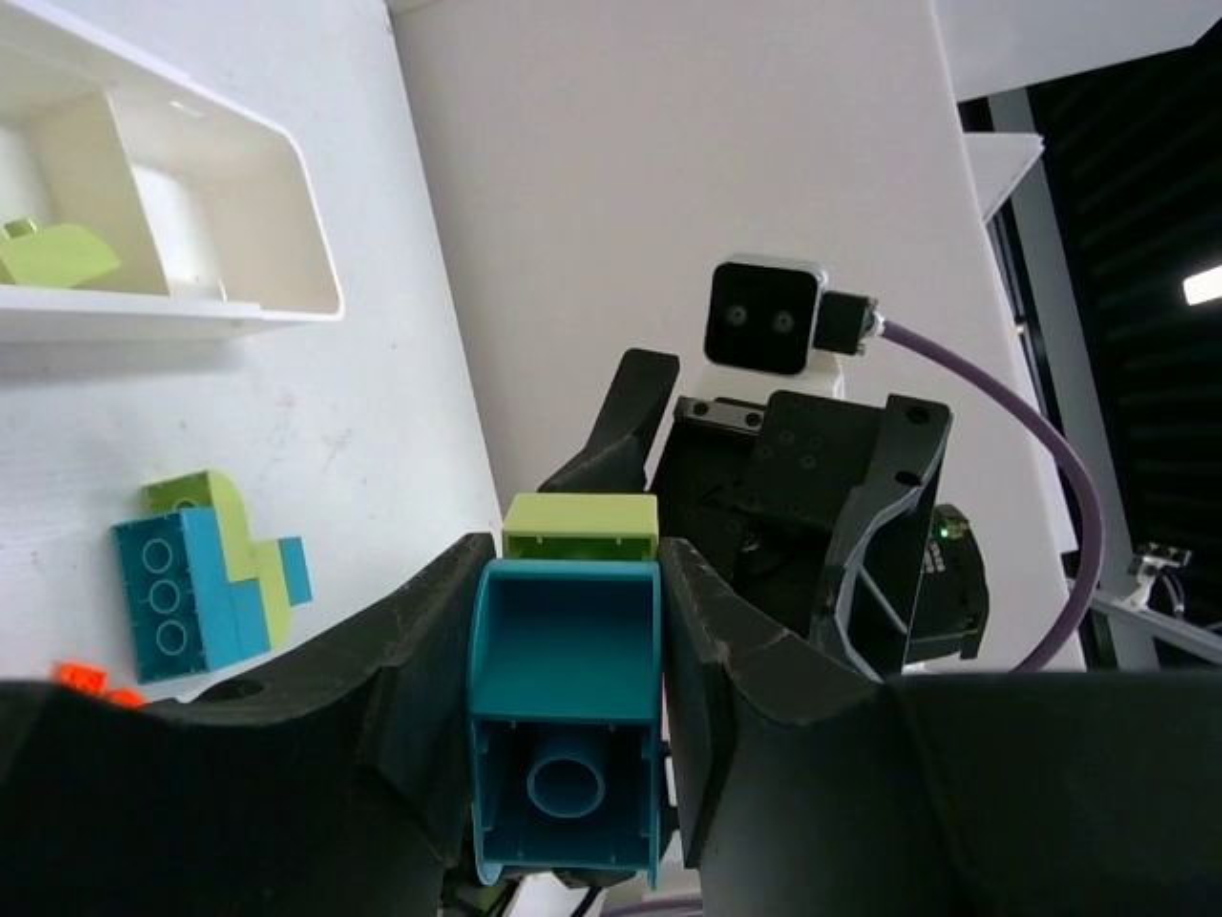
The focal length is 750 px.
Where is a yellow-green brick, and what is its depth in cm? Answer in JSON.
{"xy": [581, 524], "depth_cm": 15.1}
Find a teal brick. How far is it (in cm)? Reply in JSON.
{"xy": [566, 698], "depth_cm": 12.1}
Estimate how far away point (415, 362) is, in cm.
63.3
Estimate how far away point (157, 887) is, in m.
0.042
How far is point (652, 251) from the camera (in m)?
0.783
